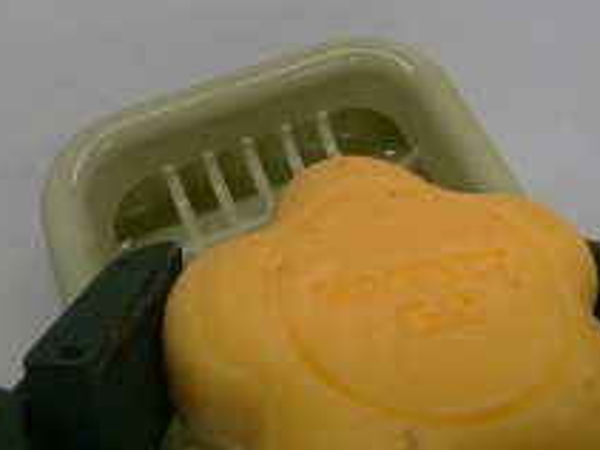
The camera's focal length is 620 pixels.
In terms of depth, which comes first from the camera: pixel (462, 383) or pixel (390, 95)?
pixel (462, 383)
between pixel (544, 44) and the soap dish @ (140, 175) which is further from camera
pixel (544, 44)
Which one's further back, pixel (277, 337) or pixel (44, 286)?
pixel (44, 286)
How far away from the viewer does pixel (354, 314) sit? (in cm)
around 6.8 cm
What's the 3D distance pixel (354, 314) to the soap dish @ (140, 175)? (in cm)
around 7.4 cm
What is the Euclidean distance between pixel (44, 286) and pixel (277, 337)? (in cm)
around 9.3 cm
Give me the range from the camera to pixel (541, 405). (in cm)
around 6.4 cm
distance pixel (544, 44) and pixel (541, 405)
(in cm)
around 13.4 cm
